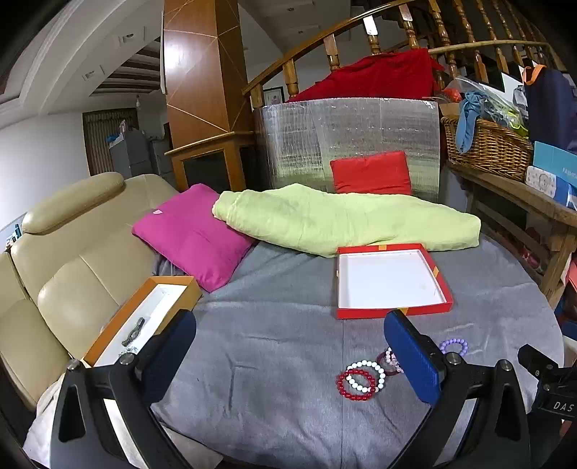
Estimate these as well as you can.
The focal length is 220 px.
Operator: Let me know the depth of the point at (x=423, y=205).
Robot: Approximately 62.6 centimeters.
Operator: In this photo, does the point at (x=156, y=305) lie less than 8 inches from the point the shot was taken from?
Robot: No
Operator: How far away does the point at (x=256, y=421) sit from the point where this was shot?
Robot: 23.6 centimeters or so.
